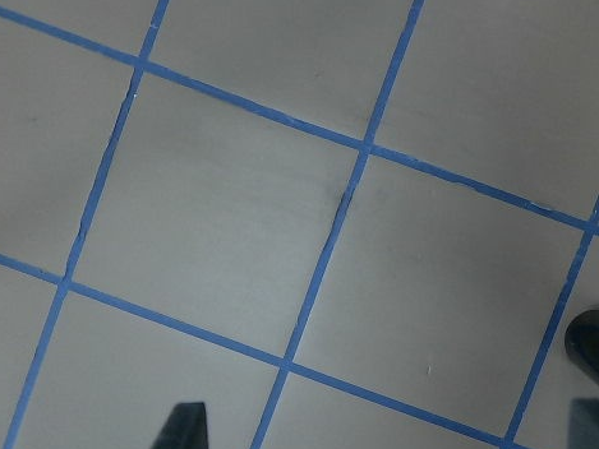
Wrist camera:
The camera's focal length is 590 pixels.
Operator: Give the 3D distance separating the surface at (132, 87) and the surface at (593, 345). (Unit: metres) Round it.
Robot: 0.51
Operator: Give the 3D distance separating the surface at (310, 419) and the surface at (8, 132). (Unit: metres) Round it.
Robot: 0.43
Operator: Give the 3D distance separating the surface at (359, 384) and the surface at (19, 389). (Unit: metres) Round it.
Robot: 0.35
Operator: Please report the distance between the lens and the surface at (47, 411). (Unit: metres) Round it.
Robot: 0.64
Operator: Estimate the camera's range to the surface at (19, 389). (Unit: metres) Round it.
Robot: 0.64
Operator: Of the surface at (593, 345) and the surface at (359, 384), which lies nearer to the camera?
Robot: surface at (593, 345)
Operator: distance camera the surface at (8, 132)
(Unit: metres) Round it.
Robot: 0.62
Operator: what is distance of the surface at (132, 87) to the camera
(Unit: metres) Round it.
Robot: 0.60
